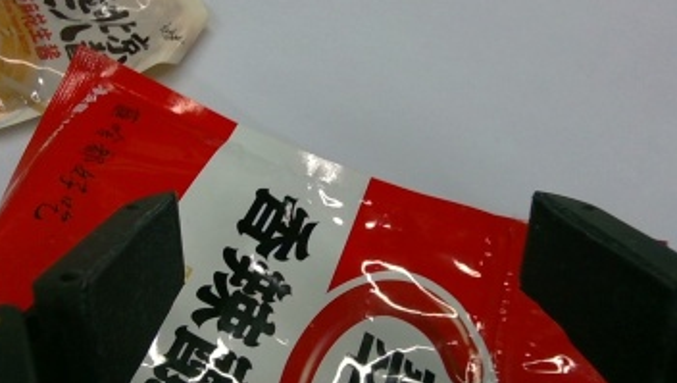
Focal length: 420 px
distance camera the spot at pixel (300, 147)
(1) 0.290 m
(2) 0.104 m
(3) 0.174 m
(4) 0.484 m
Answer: 3
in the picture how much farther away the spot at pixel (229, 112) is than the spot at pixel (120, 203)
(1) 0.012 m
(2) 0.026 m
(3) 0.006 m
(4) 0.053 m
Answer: 4
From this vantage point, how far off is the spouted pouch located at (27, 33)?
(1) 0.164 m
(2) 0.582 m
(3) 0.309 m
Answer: 1
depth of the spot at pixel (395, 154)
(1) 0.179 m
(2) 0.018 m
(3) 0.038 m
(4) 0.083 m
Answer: 1
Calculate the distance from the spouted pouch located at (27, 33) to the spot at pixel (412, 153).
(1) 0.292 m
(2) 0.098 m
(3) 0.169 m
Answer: 3
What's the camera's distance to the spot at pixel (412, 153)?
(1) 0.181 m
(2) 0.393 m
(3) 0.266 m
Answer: 1
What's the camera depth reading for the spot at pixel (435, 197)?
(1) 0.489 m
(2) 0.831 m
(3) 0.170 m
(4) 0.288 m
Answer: 3
